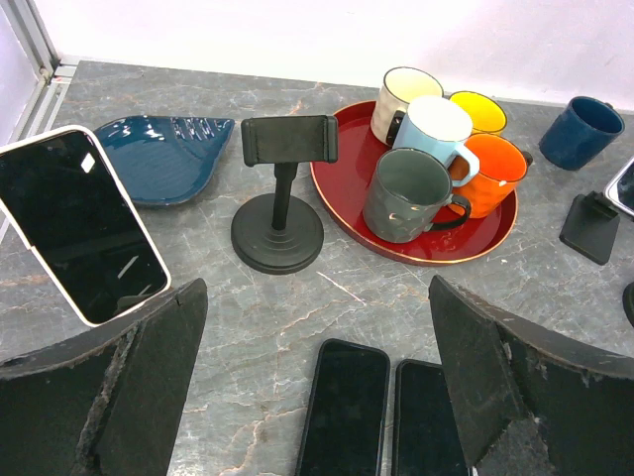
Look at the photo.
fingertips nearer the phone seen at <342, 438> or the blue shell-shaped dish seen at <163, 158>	the phone
